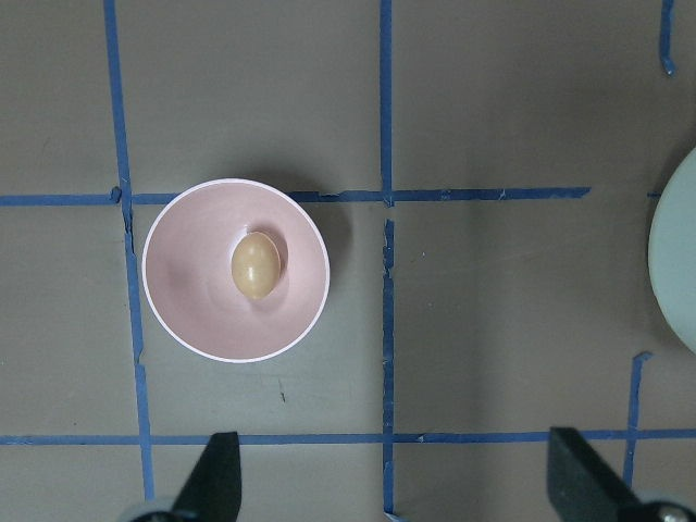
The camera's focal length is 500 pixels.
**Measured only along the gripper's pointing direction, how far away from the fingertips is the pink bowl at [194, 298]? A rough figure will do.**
Still 29 centimeters.

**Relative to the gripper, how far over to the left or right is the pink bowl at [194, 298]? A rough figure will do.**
My estimate is 15 centimeters left.

